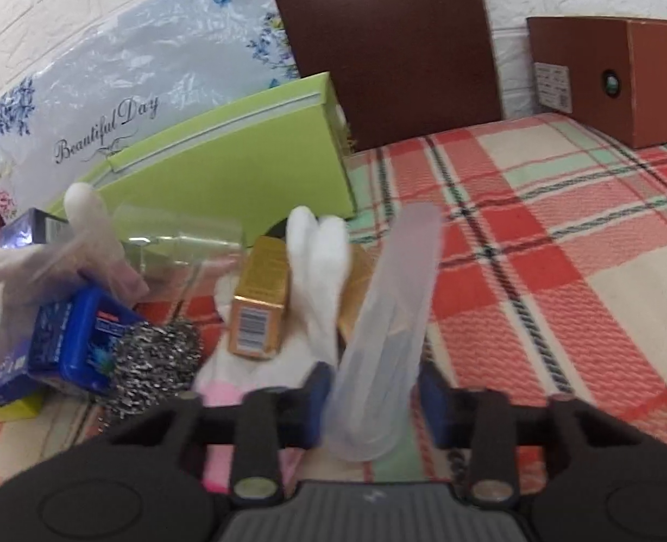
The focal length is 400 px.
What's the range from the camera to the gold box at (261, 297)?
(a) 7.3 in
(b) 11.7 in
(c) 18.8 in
(a)

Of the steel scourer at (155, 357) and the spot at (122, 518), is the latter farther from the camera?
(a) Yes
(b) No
(b)

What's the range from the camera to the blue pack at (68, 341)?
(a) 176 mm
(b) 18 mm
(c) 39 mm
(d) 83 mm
(a)

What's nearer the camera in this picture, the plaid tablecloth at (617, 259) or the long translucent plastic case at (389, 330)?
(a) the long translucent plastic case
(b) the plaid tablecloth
(a)

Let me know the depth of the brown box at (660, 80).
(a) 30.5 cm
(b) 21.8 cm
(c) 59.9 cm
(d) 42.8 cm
(b)

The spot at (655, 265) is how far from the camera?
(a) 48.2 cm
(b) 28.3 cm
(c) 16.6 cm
(c)

